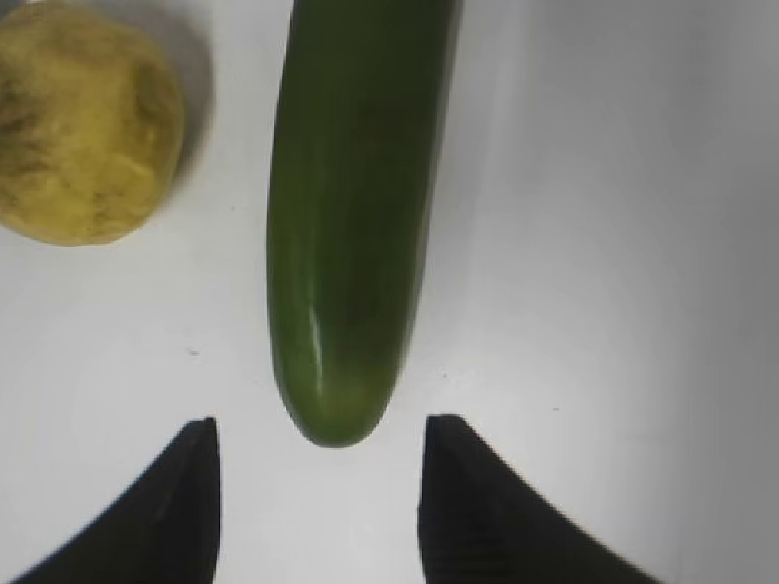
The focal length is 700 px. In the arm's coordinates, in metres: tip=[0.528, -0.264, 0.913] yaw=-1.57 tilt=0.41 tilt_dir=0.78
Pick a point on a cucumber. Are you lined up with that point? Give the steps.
Cucumber: pixel (365, 67)
Where the gripper would land: (403, 359)
Offset right in the picture: about -0.009 m
Offset up in the picture: about 0.082 m
Picture right, in the arm's axes = (cos(yaw), sin(yaw)) = (cos(-1.57), sin(-1.57)) = (0.001, -1.000)
Picture up, in the arm's axes = (-sin(yaw), cos(yaw)) = (1.000, 0.001)
Move = offset right * picture right + offset up * picture up = -0.009 * (0.001, -1.000) + 0.082 * (1.000, 0.001) = (0.082, 0.009) m
New position = tip + move = (0.528, -0.264) + (0.082, 0.009) = (0.610, -0.255) m
Distance to move = sqrt(0.082^2 + 0.009^2) = 0.082 m
Lined up (within 0.02 m)? 0.082 >= 0.02, so no
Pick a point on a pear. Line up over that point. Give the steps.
Pear: pixel (53, 132)
Where the gripper would land: (403, 359)
Offset right in the picture: about -0.091 m
Offset up in the picture: about 0.065 m
Picture right, in the arm's axes = (cos(yaw), sin(yaw)) = (cos(-1.57), sin(-1.57)) = (0.001, -1.000)
Picture up, in the arm's axes = (-sin(yaw), cos(yaw)) = (1.000, 0.001)
Move = offset right * picture right + offset up * picture up = -0.091 * (0.001, -1.000) + 0.065 * (1.000, 0.001) = (0.065, 0.091) m
New position = tip + move = (0.528, -0.264) + (0.065, 0.091) = (0.593, -0.173) m
Distance to move = sqrt(0.065^2 + 0.091^2) = 0.112 m
Lined up already (within 0.02 m)? 0.112 >= 0.02, so no
